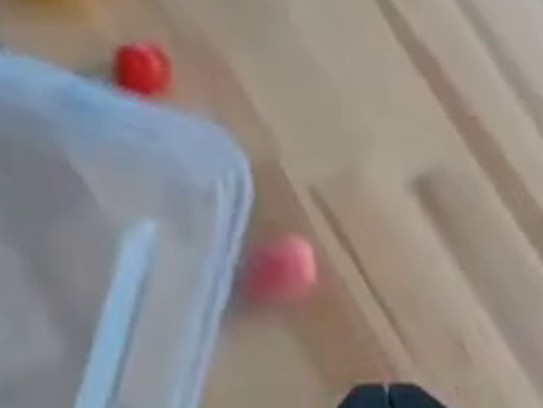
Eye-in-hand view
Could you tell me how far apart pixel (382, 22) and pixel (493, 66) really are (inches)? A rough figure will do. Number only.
3
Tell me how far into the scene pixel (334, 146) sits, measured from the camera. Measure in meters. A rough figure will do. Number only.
0.39
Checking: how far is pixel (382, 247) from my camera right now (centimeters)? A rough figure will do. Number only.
38
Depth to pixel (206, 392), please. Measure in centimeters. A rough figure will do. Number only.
33
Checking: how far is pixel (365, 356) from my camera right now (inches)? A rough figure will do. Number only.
14
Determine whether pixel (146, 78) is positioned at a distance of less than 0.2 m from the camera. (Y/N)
N.
